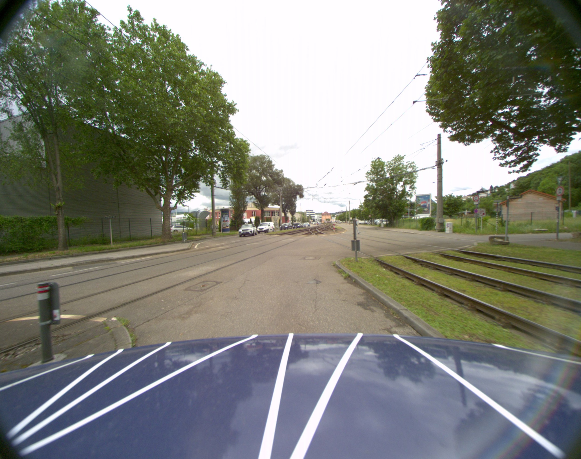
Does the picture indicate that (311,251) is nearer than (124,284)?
No

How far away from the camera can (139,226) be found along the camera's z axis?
86.0ft

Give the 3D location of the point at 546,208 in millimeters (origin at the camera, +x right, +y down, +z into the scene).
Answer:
(35512, -3266, 28474)

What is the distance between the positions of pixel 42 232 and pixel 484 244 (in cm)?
3025

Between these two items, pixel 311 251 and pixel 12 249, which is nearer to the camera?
pixel 311 251

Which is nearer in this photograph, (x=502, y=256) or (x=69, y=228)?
(x=502, y=256)

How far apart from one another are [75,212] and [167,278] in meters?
22.2

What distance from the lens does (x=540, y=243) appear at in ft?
35.5

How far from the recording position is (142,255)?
38.6 ft

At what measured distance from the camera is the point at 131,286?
6057 millimetres

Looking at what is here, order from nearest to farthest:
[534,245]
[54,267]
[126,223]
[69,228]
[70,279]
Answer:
1. [70,279]
2. [54,267]
3. [534,245]
4. [69,228]
5. [126,223]

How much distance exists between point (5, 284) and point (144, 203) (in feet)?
75.7

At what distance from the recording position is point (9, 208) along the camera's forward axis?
53.8ft

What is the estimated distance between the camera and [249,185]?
41.0 meters

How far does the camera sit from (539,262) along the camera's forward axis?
681 cm

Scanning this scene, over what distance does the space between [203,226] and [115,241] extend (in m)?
16.6

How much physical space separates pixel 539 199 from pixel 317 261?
133ft

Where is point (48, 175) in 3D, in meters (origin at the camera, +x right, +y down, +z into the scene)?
(-18.63, -4.31, 15.64)

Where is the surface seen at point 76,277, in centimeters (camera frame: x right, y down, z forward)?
(-762, 162, 724)

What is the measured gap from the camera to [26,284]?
6.63 meters

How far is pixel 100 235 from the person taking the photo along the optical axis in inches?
785

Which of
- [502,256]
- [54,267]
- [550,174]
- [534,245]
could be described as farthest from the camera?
[550,174]

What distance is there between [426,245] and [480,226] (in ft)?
48.1
